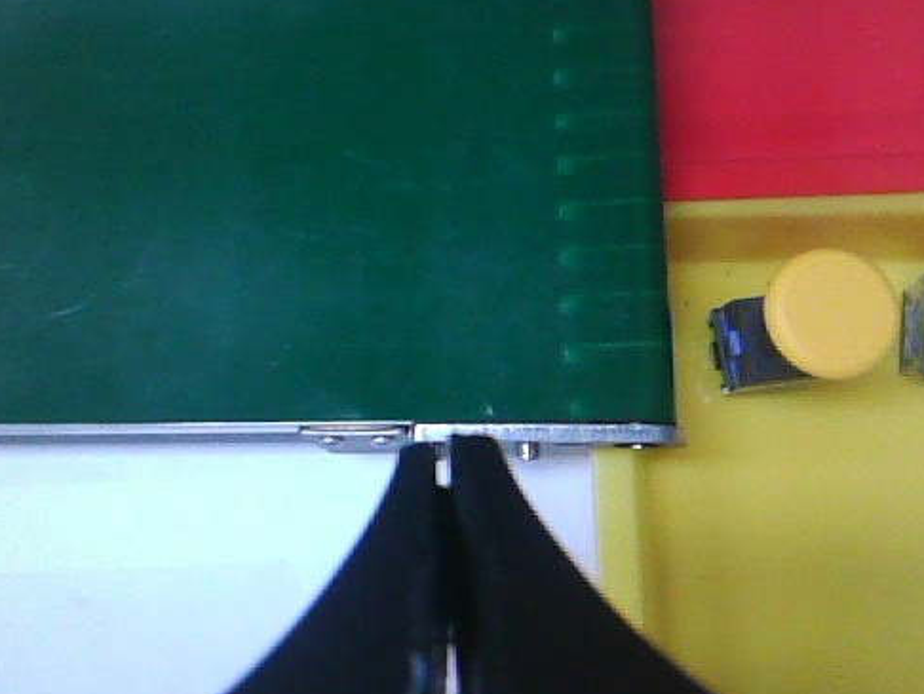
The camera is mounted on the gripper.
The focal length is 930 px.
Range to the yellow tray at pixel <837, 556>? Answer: Close to 32.4 cm.
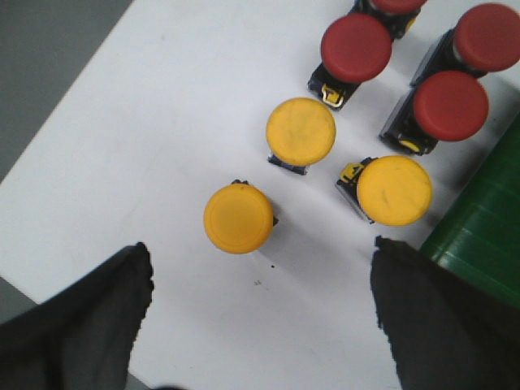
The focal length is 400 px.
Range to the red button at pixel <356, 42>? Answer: Close to 21.7 cm.
